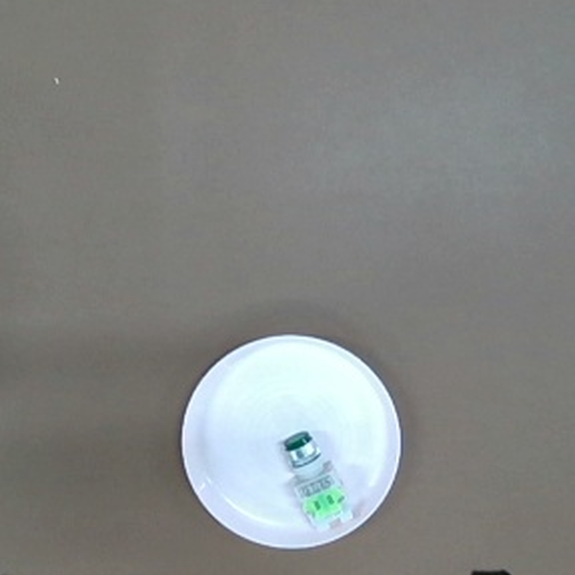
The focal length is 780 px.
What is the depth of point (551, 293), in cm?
65.2
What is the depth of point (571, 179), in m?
0.642
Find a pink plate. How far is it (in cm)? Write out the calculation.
Position in the image: (241, 463)
Endpoints: (214, 364), (367, 517)
Size in the image = sqrt((367 - 214)**2 + (517 - 364)**2) = 216 px
Actual size ~ 18.4 cm
Distance = focal length * actual size / size in the image = 780 * 18.4 / 216 = 66.4 cm
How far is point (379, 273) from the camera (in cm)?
65.5
